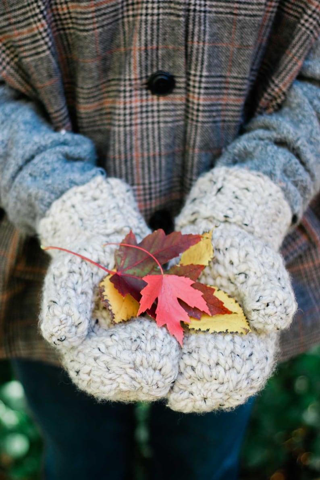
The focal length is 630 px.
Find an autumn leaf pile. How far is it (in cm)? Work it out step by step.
Location: (169, 285)
Edge pixels: (106, 244), (247, 323)
Apparent size = √((247 - 106)² + (323 - 244)²) = 162 px
True size ≈ 13.8 cm
Depth = focal length · true size / apparent size = 630 · 13.8 / 162 = 53.7 cm
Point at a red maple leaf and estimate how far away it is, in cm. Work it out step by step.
Location: (144, 260)
Edge pixels: (112, 282), (200, 235)
Apparent size = √((200 - 112)² + (282 - 235)²) = 100 px
True size ≈ 8.8 cm
Depth = focal length · true size / apparent size = 630 · 8.8 / 100 = 55.4 cm
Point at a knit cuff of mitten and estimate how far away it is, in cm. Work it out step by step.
Location: (238, 204)
Edge pixels: (188, 198), (290, 213)
Apparent size = √((290 - 188)² + (213 - 198)²) = 103 px
True size ≈ 9.8 cm
Depth = focal length · true size / apparent size = 630 · 9.8 / 103 = 59.9 cm
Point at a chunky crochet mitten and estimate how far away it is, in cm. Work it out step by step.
Location: (244, 281)
Edge pixels: (223, 407), (248, 171)
Apparent size = √((248 - 223)² + (407 - 171)²) = 237 px
True size ≈ 20.3 cm
Depth = focal length · true size / apparent size = 630 · 20.3 / 237 = 54.0 cm
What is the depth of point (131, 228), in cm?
59.0
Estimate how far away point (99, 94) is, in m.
0.649
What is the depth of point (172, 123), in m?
0.654
